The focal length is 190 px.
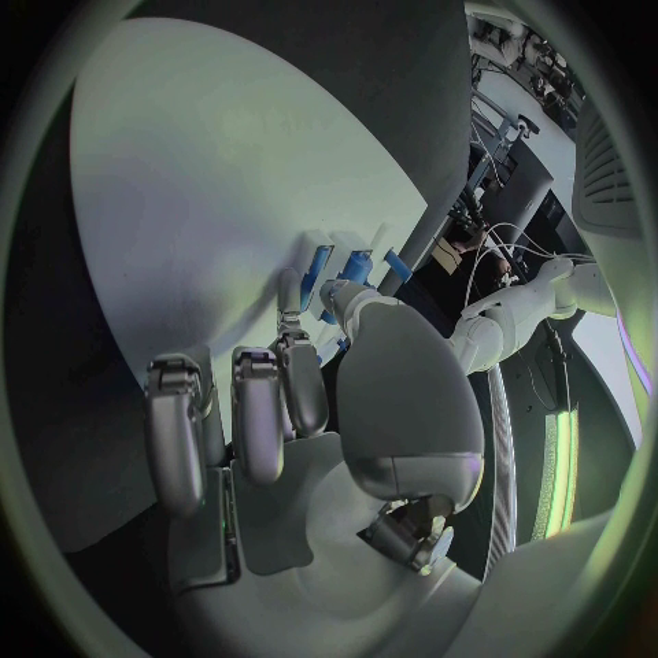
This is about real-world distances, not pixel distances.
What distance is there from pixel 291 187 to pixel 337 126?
0.037 meters

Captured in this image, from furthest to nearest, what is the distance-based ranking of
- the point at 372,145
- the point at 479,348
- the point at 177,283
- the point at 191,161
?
1. the point at 479,348
2. the point at 372,145
3. the point at 177,283
4. the point at 191,161

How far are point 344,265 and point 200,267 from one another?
0.328 ft

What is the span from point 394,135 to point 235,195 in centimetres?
12.3

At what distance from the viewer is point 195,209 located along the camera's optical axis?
2.18 inches

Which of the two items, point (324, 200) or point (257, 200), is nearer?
point (257, 200)

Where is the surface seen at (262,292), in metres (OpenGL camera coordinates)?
(-0.041, 0.019, -0.120)

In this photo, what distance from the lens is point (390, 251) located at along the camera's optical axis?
24.0 cm

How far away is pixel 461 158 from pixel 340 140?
36.9cm

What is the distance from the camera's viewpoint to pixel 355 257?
13.9 centimetres

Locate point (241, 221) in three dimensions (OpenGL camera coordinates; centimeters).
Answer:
(-3.8, 4.0, -7.6)

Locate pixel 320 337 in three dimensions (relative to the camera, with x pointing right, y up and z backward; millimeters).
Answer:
(-6, -12, -279)

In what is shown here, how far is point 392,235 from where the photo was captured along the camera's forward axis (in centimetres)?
22.3

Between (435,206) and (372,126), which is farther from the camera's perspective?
(435,206)

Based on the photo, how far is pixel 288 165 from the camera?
7.3 centimetres

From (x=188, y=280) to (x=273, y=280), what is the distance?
0.188ft

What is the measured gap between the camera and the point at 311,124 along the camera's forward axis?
2.57 inches

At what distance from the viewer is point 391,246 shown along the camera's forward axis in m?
0.243

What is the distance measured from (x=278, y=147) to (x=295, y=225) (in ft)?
0.135

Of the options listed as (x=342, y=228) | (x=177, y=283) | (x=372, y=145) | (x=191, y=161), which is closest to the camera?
(x=191, y=161)

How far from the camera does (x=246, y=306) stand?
11.5cm

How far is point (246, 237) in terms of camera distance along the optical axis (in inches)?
3.28
